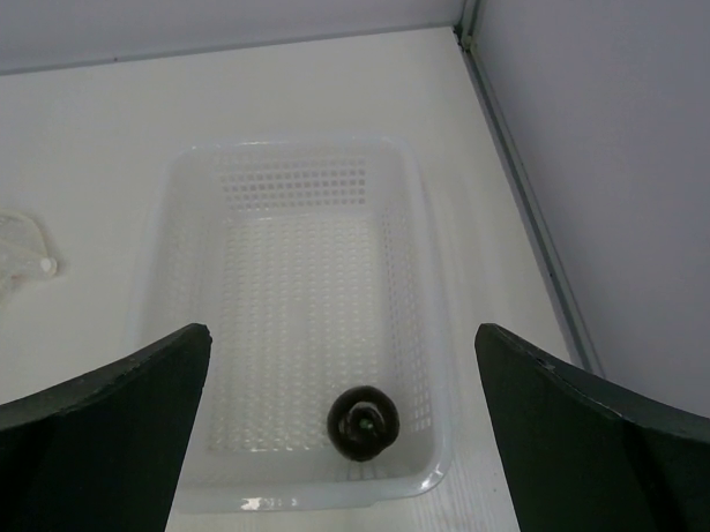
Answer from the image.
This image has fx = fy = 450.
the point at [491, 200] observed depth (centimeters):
56.4
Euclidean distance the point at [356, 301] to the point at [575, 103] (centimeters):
31.8
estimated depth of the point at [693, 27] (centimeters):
32.9
